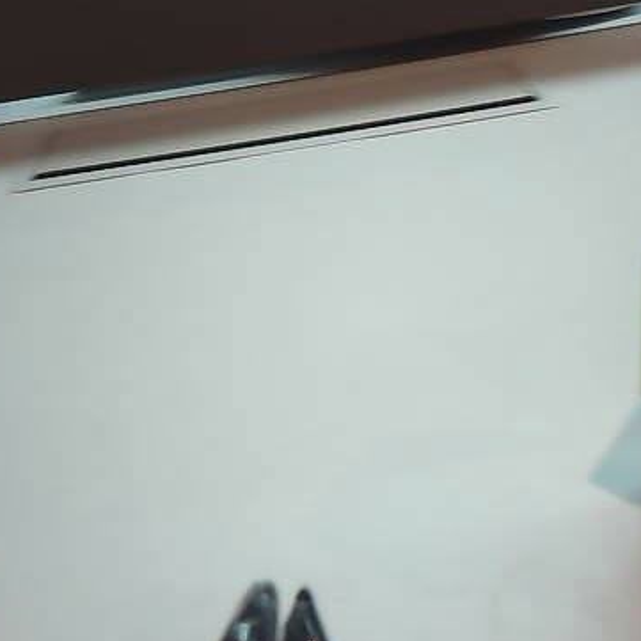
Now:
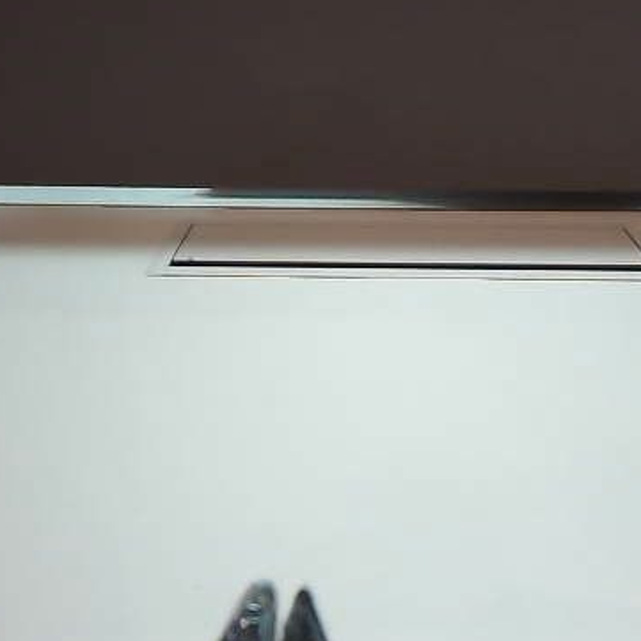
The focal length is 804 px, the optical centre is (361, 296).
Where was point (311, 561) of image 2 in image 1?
[184, 448]
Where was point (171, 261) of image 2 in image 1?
[35, 175]
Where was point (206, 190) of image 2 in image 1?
[70, 95]
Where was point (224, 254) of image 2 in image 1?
[91, 159]
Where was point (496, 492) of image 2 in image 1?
[372, 347]
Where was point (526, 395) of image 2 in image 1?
[404, 246]
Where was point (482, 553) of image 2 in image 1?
[357, 407]
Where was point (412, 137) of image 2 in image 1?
[271, 1]
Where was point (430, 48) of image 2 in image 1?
out of view
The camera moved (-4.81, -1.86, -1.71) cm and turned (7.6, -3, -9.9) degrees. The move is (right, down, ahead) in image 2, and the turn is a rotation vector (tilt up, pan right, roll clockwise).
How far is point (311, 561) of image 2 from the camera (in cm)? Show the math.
Same point in image 1: (184, 448)
Lens distortion: small
Without the rotation = (184, 448) rotated by (-7.6, 3, 9.9) degrees = (189, 529)
Parallax in x = 189 − 311 = -122 px
Pixels from centre = 189 − 361 = -172 px
Depth = (focal length × move right − pixels from centre × move ahead) / parallax = (804 × (-4.81) − (-172) × (-1.71)) / (-122) = (-3867.24 − 294.12) / (-122) = -4161.36 / (-122) = 34.1 cm
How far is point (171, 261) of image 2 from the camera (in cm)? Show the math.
Same point in image 1: (35, 175)
Lens distortion: small
Without the rotation = (35, 175) rotated by (-7.6, 3, 9.9) degrees = (103, 235)
Parallax in x = 103 − 171 = -68 px
Pixels from centre = 103 − 361 = -258 px
Depth = (focal length × move right − pixels from centre × move ahead) / parallax = (804 × (-4.81) − (-258) × (-1.71)) / (-68) = (-3867.24 − 441.18) / (-68) = -4308.42 / (-68) = 63.4 cm
